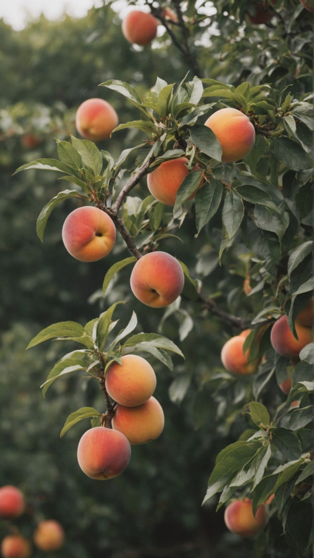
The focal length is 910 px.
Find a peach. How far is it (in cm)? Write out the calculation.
Position in the image: (169, 180)
Edge pixels: (153, 195), (187, 160)
Size in the image = √((187 - 153)² + (195 - 160)²) = 49 px
Actual size ≈ 6.4 cm
Distance = focal length × actual size / size in the image = 910 × 6.4 / 49 = 118.9 cm
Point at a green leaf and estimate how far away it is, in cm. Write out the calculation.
Position in the image: (57, 332)
Edge pixels: (26, 346), (82, 326)
Size in the image = √((82 - 26)² + (346 - 326)²) = 59 px
Actual size ≈ 7.6 cm
Distance = focal length × actual size / size in the image = 910 × 7.6 / 59 = 117.2 cm
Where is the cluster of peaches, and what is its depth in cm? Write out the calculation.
Position in the image: (125, 419)
Edge pixels: (97, 479), (146, 361)
Size in the image = √((146 - 97)² + (479 - 361)²) = 128 px
Actual size ≈ 16.2 cm
Distance = focal length × actual size / size in the image = 910 × 16.2 / 128 = 115.2 cm
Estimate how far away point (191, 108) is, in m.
1.152
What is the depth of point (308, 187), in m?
1.229
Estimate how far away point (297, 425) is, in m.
1.194
